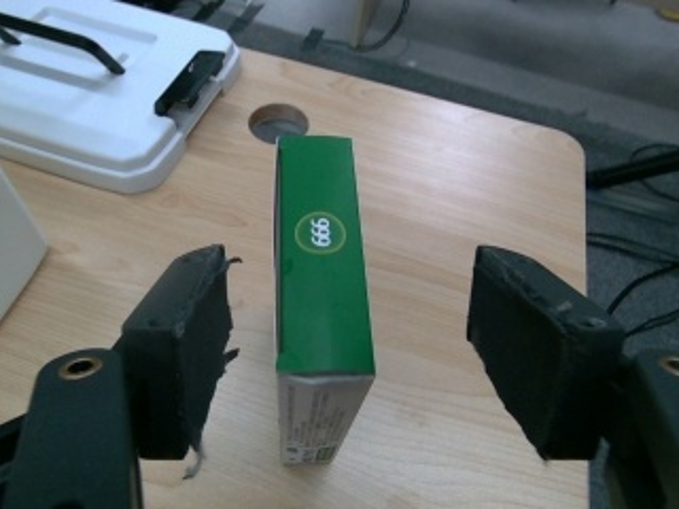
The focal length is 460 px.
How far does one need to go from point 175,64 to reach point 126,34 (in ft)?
0.217

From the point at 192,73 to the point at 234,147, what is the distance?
0.199 ft

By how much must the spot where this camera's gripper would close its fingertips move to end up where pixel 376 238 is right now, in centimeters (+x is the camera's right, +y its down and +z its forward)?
(2.3, -1.7, 20.9)

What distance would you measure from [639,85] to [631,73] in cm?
6.3

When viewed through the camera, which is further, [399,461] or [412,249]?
[412,249]

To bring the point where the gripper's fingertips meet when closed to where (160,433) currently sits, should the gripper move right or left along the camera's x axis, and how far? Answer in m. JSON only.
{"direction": "left", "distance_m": 0.031}

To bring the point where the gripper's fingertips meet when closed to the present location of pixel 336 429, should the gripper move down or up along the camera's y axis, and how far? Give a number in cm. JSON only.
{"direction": "down", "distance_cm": 5.7}

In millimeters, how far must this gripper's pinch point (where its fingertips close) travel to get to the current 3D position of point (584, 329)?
55

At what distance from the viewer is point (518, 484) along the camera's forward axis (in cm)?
24.6

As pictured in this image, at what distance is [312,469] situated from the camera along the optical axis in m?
0.237

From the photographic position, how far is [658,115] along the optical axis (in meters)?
1.453

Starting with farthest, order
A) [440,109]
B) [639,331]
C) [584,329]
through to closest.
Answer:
[639,331] → [440,109] → [584,329]

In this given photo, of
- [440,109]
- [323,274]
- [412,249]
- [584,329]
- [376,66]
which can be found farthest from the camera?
[376,66]

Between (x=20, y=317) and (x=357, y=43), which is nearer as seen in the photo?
(x=20, y=317)

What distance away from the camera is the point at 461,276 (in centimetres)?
31.2

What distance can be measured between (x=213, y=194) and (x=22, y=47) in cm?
19.8

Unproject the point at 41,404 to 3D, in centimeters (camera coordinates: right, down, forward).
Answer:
(-3.8, 1.9, 5.7)

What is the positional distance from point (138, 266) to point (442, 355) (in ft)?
0.647

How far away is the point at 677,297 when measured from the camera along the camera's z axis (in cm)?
109.6

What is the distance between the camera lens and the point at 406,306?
29.6 cm

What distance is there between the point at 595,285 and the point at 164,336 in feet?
3.923

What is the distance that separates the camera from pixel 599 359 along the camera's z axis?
0.070m

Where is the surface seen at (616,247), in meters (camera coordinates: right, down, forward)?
(0.671, -0.018, 1.156)

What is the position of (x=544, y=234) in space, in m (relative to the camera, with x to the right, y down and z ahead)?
(0.147, -0.015, 0.341)

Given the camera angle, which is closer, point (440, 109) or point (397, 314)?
point (397, 314)

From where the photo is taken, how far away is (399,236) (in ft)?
1.065

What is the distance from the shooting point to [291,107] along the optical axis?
38.4cm
